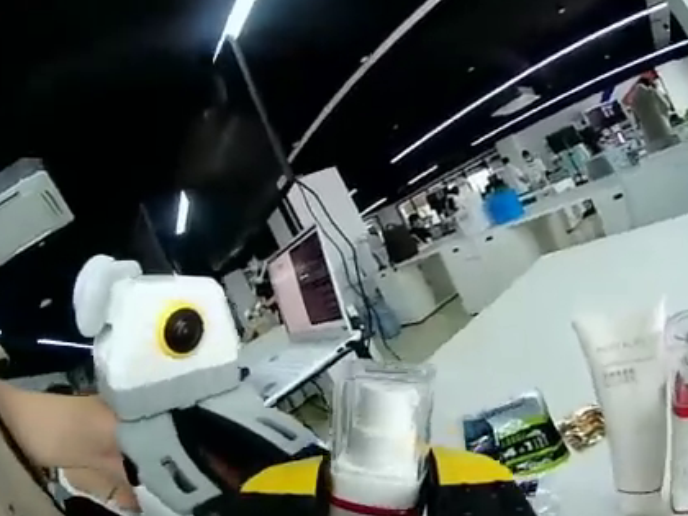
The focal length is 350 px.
what depth is the spot at pixel column 543, row 148 at

4.49 m

what depth is the spot at pixel column 657, row 451 at

0.12 m

what depth is the spot at pixel column 276, row 35 at

2.24 m

